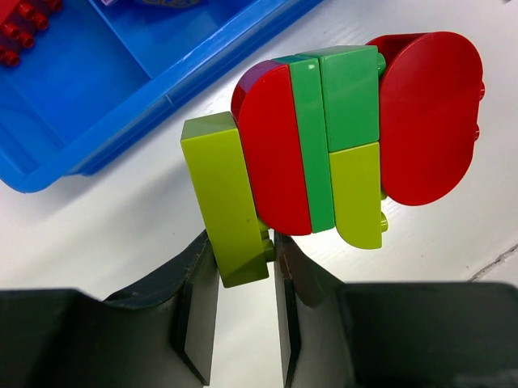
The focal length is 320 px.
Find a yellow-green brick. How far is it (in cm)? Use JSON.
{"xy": [211, 141], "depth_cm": 10.1}
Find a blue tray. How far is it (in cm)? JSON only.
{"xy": [110, 70], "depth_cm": 23.2}
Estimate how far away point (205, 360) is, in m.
0.10
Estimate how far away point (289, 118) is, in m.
0.10
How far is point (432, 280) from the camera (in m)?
0.29
